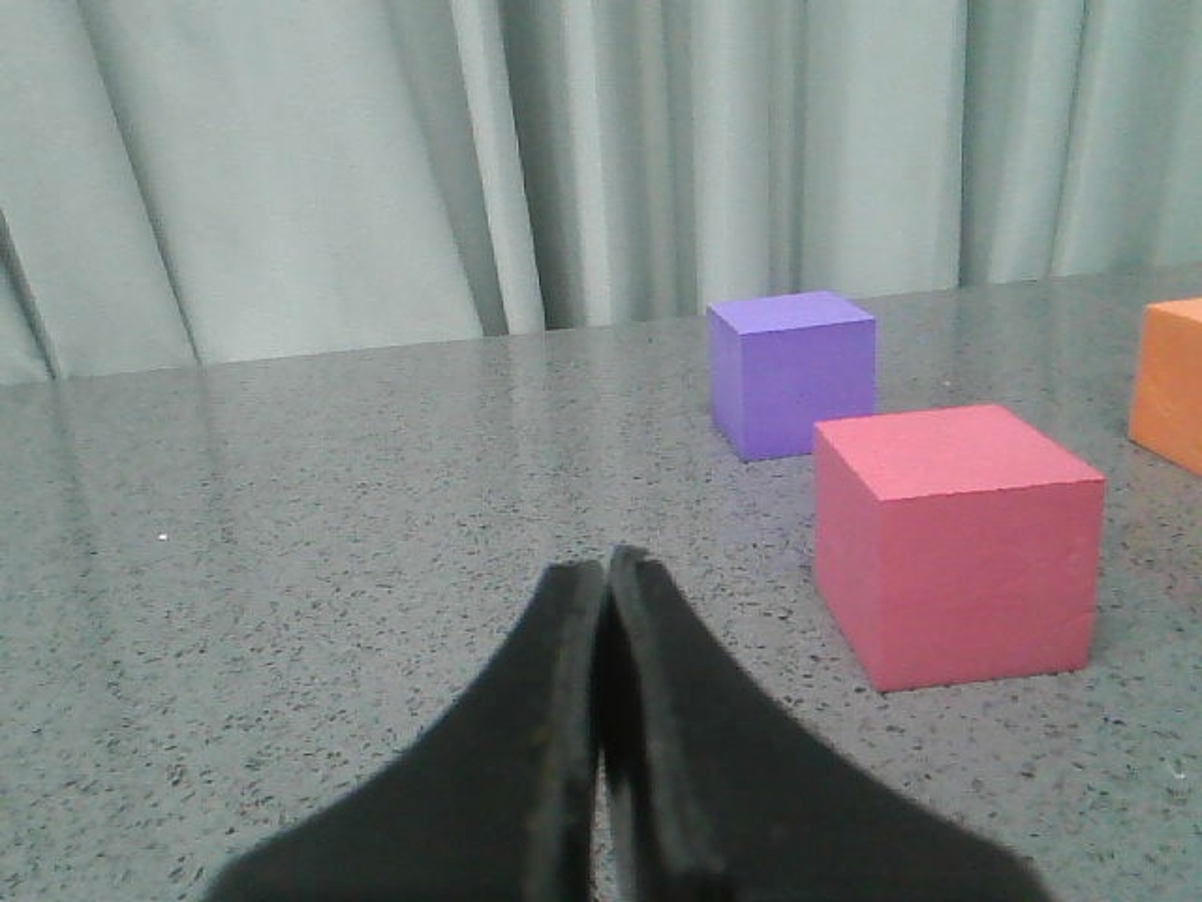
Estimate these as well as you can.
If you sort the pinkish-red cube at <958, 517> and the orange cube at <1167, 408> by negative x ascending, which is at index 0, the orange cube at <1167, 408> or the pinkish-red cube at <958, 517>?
The orange cube
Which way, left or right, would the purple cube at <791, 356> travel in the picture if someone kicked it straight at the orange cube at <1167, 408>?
Right
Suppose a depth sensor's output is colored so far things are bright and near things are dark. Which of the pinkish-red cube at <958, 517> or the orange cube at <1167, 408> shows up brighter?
The orange cube
